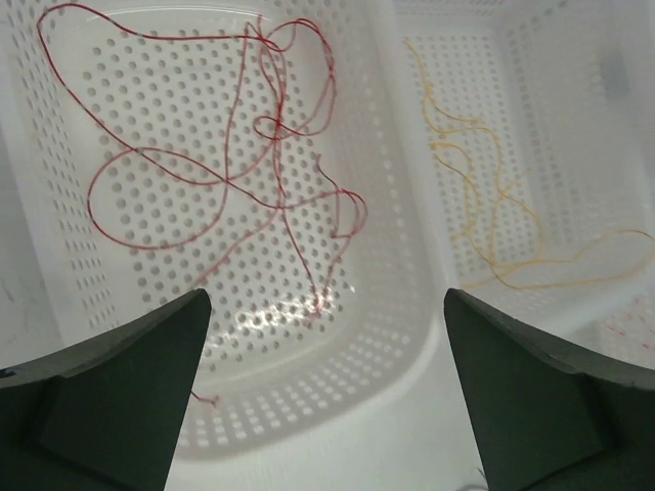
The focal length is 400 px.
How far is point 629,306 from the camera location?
0.52 metres

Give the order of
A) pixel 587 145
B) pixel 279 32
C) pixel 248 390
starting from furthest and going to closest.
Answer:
pixel 587 145 > pixel 279 32 > pixel 248 390

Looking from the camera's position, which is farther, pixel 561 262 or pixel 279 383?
pixel 561 262

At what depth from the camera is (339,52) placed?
12.70 inches

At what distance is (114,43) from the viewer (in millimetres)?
298

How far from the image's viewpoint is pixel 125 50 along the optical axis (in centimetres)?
30.1

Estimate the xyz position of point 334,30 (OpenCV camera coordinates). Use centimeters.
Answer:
(0.3, -17.8, 32.0)

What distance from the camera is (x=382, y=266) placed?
33.8 centimetres

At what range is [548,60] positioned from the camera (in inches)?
16.78

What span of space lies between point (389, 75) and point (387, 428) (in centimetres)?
30.4

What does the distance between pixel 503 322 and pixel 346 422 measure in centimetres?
18.5

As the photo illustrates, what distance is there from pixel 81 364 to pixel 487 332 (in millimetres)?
99

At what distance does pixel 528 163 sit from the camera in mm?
456

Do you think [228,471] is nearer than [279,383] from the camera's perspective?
Yes

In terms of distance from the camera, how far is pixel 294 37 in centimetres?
35.0

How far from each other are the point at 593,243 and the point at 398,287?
0.24m

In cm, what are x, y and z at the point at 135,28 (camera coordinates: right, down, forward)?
(-14.9, -17.1, 30.4)

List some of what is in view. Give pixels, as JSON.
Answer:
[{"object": "dark red cable", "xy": [268, 128]}, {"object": "orange cable", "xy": [481, 194]}]
